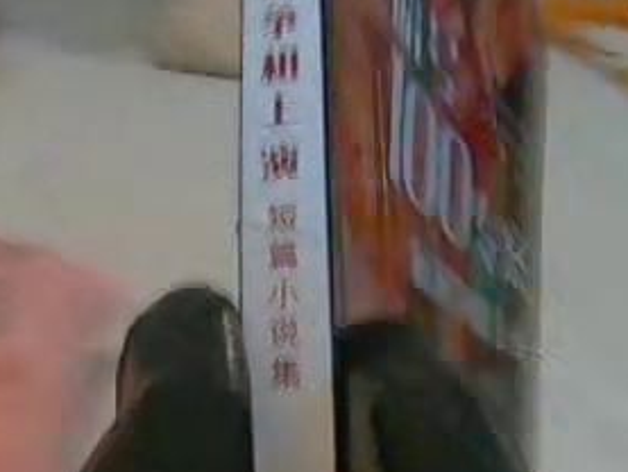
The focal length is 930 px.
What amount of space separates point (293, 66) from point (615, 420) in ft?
1.444

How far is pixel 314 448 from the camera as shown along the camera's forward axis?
0.082 metres

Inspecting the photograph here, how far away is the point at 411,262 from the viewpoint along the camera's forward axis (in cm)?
15.0

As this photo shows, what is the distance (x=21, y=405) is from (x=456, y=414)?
285mm

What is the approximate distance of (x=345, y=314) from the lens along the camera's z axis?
0.103m

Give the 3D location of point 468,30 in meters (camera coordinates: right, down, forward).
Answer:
(0.032, -0.043, 0.198)

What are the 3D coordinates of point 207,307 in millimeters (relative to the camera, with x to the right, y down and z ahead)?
(-10, 7, 90)

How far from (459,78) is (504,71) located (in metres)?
0.045

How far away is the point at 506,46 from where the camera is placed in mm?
234

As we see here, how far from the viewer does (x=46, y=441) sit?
1.087 ft

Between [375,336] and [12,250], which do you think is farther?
[12,250]

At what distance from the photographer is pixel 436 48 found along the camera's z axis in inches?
6.80

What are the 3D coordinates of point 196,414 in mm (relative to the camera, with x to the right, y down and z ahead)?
(-9, 14, 73)

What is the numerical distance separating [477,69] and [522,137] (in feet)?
0.162

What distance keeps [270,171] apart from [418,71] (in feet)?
0.246

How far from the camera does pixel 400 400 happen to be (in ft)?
0.256

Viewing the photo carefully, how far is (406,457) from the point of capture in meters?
0.073

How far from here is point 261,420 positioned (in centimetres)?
8.2
